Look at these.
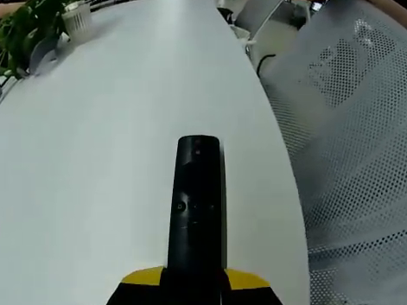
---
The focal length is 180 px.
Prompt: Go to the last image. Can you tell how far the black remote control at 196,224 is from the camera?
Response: Maybe 11.4 centimetres.

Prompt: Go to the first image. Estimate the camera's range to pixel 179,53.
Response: The depth is 29.2 centimetres.

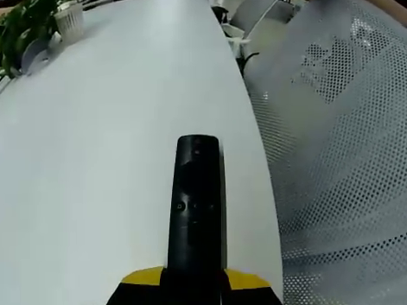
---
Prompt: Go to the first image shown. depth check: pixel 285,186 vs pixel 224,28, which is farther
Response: Pixel 224,28 is further.

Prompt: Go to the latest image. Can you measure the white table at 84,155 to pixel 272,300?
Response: About 20.1 centimetres, straight-line.

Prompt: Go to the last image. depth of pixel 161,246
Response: Maybe 12.5 centimetres.

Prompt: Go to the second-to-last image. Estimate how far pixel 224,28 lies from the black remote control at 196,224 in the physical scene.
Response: I get 47.1 centimetres.

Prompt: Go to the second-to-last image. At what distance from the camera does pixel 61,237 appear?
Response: Approximately 11.7 centimetres.

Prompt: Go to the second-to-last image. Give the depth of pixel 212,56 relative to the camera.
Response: Maybe 29.0 centimetres.

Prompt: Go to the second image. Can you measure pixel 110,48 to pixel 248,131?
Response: They're about 33.9 centimetres apart.

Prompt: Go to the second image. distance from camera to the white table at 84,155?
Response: Close to 16.3 centimetres.

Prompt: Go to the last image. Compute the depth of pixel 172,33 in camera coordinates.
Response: I'd estimate 34.5 centimetres.

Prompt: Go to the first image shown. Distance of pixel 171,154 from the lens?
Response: Somewhere near 17.2 centimetres.

